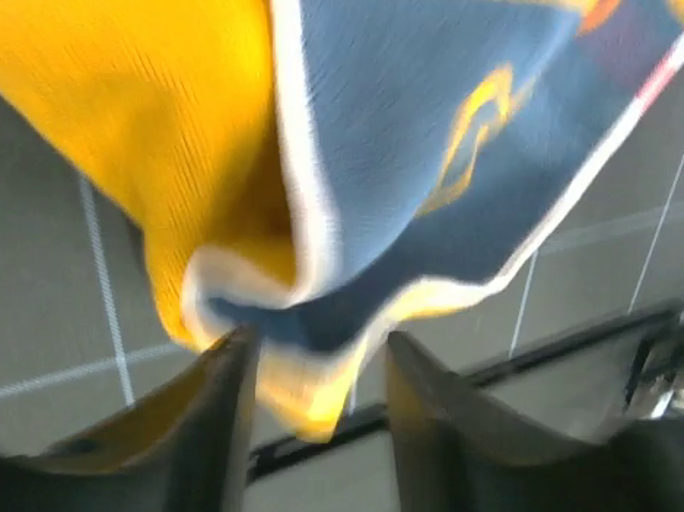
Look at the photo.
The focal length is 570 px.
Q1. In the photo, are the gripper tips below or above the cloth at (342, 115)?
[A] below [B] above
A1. [A] below

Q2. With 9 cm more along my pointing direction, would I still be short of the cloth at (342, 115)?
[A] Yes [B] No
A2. [B] No

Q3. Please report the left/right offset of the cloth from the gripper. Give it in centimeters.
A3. Right: 0.7 cm.

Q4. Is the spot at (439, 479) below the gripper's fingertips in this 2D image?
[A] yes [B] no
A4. [A] yes

